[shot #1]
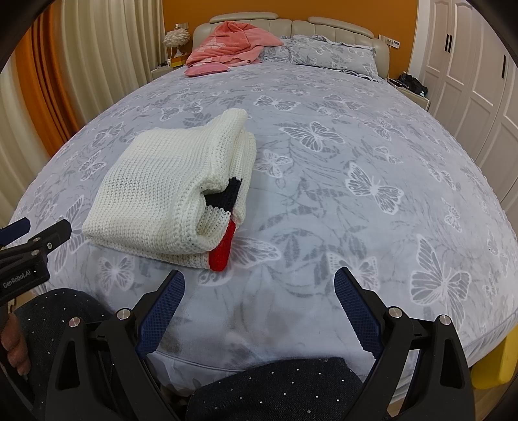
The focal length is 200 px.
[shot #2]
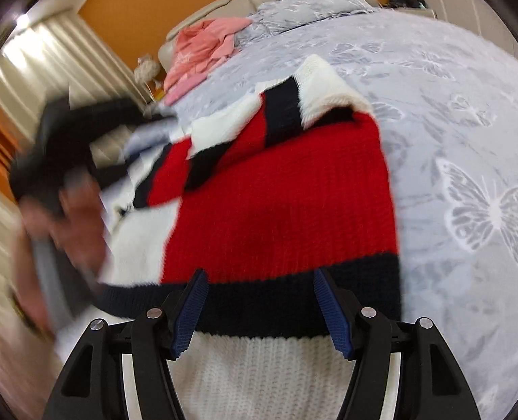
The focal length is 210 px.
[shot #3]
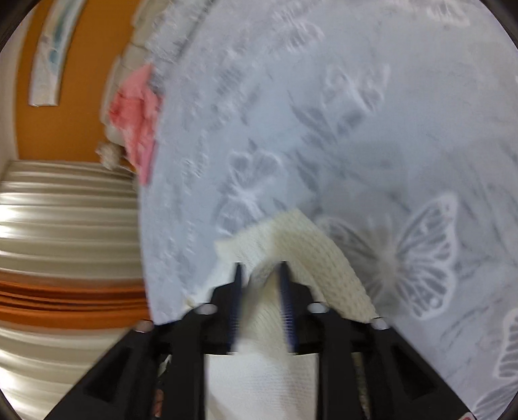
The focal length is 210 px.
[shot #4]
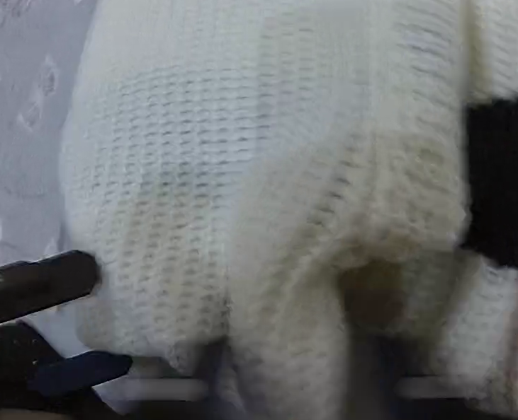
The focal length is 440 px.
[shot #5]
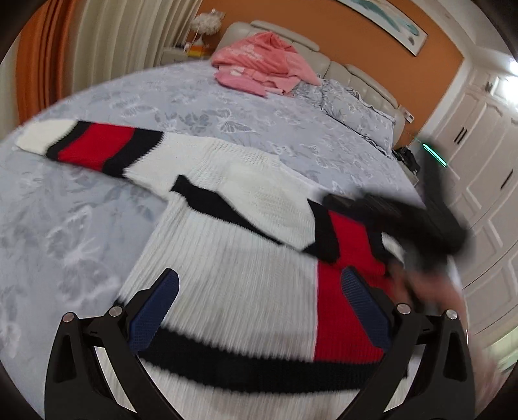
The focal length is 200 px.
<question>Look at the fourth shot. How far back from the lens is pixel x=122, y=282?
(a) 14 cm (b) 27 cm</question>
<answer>(a) 14 cm</answer>
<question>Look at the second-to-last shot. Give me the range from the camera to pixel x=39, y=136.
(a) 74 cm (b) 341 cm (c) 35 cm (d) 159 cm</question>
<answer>(c) 35 cm</answer>
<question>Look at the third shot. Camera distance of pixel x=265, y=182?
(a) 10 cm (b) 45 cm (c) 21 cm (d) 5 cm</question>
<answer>(c) 21 cm</answer>
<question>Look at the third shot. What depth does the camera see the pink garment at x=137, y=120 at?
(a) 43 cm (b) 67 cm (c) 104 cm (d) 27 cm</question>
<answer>(c) 104 cm</answer>
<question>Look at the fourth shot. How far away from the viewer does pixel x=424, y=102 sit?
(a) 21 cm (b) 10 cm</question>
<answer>(b) 10 cm</answer>
